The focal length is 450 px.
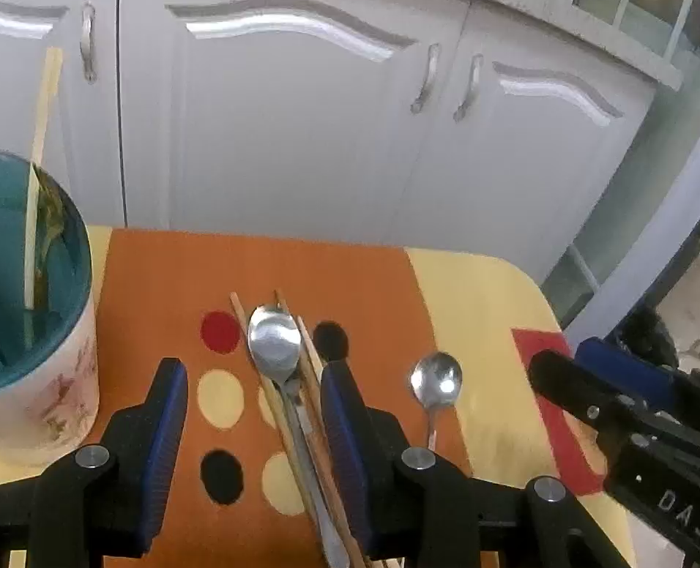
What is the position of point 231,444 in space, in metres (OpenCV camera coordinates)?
(-0.069, 0.098, 0.255)

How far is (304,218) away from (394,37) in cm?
32.7

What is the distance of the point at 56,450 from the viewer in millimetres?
199

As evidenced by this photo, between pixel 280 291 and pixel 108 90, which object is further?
pixel 108 90

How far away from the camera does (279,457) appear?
0.259m

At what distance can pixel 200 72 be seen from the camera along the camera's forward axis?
0.509m

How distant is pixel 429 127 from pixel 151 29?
412mm

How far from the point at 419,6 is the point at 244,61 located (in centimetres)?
23.8

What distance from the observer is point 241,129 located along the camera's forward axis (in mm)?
586

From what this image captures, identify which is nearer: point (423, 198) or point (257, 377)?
point (257, 377)

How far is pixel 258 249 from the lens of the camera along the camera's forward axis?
372 millimetres

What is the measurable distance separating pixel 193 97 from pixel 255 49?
107 millimetres

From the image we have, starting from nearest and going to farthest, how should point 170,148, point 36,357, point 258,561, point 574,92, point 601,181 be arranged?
point 36,357 → point 258,561 → point 170,148 → point 574,92 → point 601,181

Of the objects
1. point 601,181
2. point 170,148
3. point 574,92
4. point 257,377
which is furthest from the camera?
point 601,181

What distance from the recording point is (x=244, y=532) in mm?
221

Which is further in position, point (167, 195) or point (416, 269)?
point (167, 195)

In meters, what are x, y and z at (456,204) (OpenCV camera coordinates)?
(0.191, -0.136, 0.772)

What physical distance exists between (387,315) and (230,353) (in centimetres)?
13.1

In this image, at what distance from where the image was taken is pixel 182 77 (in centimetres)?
50.9

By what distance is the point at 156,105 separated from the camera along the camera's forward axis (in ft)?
1.733

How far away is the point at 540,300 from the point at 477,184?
1.176ft

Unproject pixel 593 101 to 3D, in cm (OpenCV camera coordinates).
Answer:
(43.6, -29.8, 65.1)

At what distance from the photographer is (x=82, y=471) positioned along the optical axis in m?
0.066
